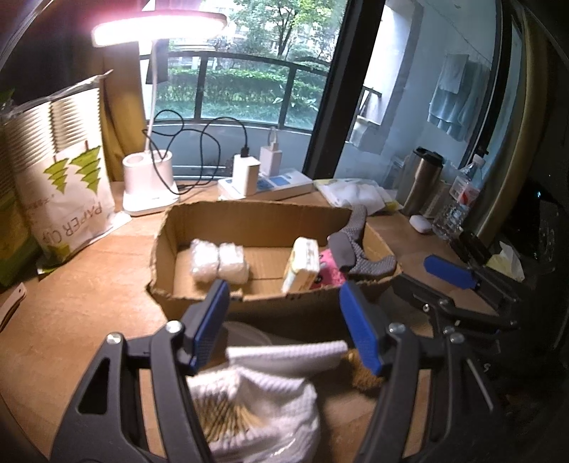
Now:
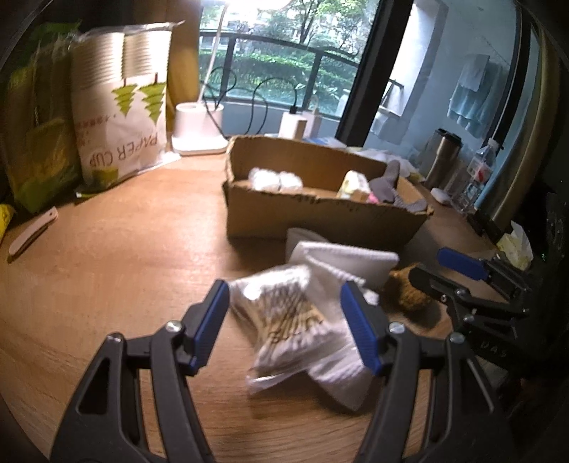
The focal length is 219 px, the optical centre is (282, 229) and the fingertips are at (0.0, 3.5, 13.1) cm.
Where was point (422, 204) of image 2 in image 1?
[390, 262]
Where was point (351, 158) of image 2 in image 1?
[306, 212]
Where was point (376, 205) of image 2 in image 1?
[323, 290]
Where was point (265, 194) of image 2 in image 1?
[187, 299]
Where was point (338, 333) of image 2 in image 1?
[268, 437]
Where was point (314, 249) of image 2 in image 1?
[241, 357]
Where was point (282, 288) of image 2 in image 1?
[211, 396]
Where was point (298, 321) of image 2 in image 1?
[226, 428]
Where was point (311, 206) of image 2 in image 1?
[241, 304]
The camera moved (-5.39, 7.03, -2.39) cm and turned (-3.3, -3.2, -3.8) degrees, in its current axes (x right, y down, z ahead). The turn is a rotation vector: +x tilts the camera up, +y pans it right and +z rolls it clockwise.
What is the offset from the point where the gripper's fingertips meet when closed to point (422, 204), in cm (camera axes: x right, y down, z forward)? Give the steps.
Match in image 1: (390, 262)
Lens distortion: too large to triangulate
Estimated depth ≈ 25.6 cm
Right of the camera ≈ 19.3 cm
Down from the camera ≈ -3.5 cm
From the fingertips = (right, down, depth) − fingertips = (19.3, -3.5, 25.6) − (0.0, 3.5, 13.1) = (19.3, -7.0, 12.5) cm
Would closing now pinch that exact spot? no
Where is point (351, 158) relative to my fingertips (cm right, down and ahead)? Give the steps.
Match in image 1: (306, 212)
Lens distortion: too large to triangulate
Estimated depth ≈ 31.1 cm
Right of the camera ≈ 10.5 cm
Down from the camera ≈ -10.9 cm
From the fingertips = (right, down, depth) − fingertips = (10.5, -10.9, 31.1) − (0.0, 3.5, 13.1) = (10.5, -14.4, 18.0) cm
Would closing now pinch that exact spot? no
